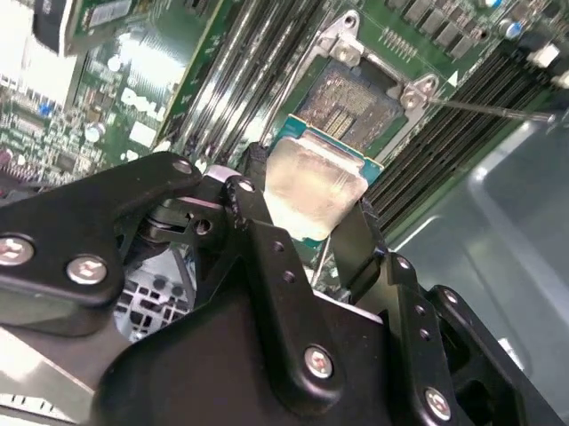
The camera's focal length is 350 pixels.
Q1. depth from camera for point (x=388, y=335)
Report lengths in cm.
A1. 8.8 centimetres

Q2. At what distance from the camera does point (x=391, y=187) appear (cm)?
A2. 23.0 centimetres

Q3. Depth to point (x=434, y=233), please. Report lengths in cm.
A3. 23.1 centimetres

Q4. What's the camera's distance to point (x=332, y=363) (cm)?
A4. 6.3 centimetres

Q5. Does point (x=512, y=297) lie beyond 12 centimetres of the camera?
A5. Yes

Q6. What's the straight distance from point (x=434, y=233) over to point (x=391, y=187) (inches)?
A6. 1.6 inches

